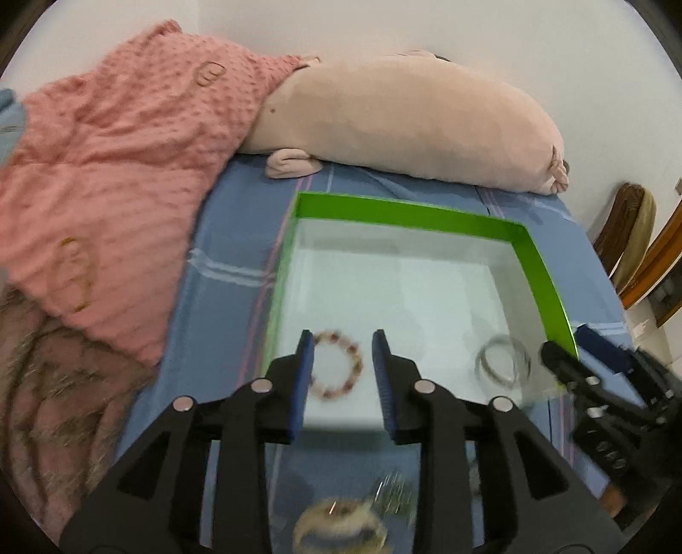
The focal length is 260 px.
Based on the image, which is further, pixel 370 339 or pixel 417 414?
pixel 370 339

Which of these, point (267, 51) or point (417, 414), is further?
point (267, 51)

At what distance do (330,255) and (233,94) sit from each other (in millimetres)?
281

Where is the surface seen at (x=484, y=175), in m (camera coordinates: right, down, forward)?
(0.247, -0.166, 0.384)

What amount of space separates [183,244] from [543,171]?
0.59 metres

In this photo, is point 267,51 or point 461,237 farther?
point 267,51

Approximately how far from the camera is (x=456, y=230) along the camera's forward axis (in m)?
0.28

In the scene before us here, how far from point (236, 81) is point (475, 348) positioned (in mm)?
479

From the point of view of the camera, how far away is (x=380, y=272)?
0.955 ft

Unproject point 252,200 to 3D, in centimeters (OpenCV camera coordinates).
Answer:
(-12.6, -10.1, 34.8)

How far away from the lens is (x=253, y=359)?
21.8 cm

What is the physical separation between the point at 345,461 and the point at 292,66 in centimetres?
56.7

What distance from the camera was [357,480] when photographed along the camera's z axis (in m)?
0.16

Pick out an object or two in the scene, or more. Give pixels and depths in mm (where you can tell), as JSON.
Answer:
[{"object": "beaded bracelet", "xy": [339, 365]}, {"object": "green-rimmed tray", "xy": [409, 215], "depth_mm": 267}]

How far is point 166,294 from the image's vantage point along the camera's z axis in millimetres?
208

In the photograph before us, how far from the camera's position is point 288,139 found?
36.6 cm

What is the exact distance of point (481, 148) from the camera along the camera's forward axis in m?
0.34

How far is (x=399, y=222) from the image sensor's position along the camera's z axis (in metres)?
0.27
